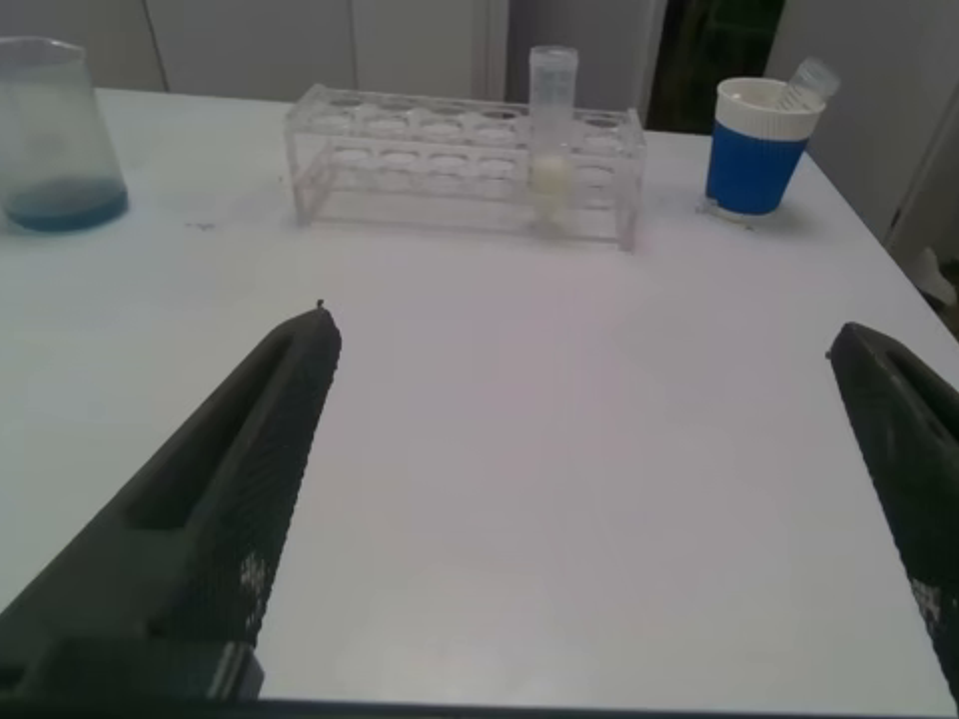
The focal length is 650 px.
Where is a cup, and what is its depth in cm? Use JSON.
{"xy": [764, 130], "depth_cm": 45.3}
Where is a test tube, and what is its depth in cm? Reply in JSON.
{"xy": [556, 60], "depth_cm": 40.4}
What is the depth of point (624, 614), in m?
0.243
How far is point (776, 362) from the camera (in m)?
0.370
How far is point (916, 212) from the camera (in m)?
1.541
